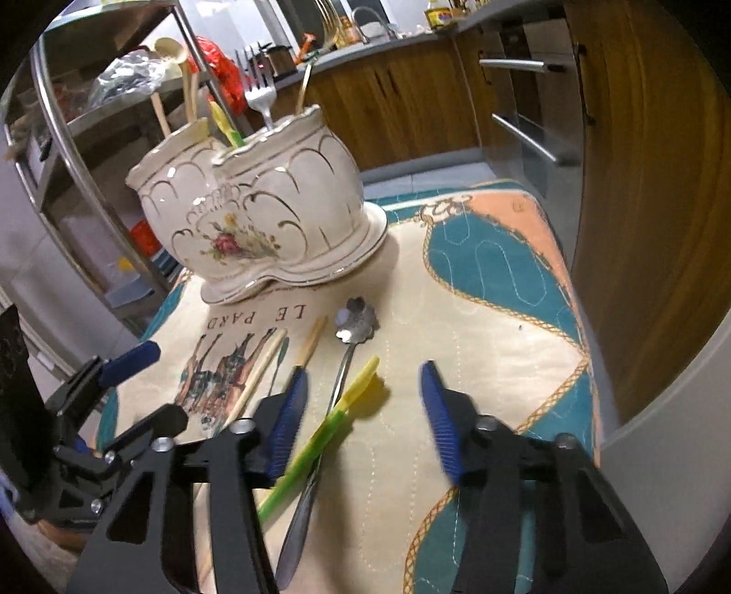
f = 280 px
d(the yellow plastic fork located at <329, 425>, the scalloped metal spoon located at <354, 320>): 6.3 centimetres
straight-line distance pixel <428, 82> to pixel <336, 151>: 140.1 centimetres
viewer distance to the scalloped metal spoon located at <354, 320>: 16.4 centimetres
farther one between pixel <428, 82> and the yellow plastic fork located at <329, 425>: pixel <428, 82>
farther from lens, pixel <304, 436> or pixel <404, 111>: pixel <404, 111>
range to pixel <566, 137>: 40.0 centimetres
